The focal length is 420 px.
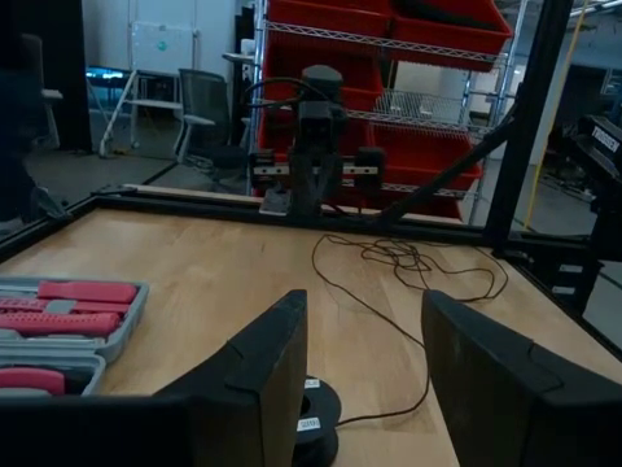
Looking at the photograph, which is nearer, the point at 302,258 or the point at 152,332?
the point at 152,332

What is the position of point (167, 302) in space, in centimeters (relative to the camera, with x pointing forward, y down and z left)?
(47.4, 7.7, 15.9)

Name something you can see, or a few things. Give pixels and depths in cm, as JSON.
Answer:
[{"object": "disc", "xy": [318, 422], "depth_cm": 27.9}]

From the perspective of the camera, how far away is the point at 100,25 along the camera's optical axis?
14.708 ft

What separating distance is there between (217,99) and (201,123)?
0.343m

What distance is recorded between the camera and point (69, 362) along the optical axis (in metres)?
0.331

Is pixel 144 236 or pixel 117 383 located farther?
pixel 144 236

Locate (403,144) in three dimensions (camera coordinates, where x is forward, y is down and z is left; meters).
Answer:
(2.104, -0.448, -0.470)

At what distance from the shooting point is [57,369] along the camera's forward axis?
12.81 inches

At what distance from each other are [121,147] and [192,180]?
152.8 cm

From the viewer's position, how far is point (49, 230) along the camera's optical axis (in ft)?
2.036

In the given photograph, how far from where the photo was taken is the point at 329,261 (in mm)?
639

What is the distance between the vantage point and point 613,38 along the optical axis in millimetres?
4181

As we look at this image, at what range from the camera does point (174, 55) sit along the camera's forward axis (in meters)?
4.616

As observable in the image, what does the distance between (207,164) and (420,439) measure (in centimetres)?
317.1

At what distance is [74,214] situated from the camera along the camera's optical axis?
0.679 m

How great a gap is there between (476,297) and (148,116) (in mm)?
4947

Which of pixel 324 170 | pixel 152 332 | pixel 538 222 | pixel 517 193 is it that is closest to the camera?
pixel 152 332
